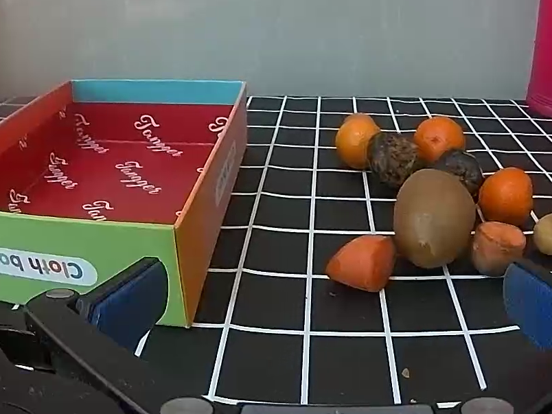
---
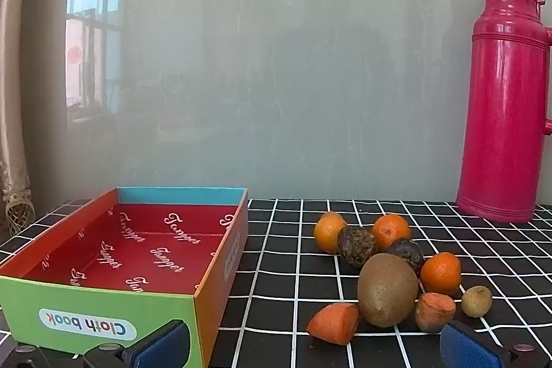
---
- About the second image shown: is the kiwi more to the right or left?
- Right.
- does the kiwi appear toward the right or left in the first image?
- Right.
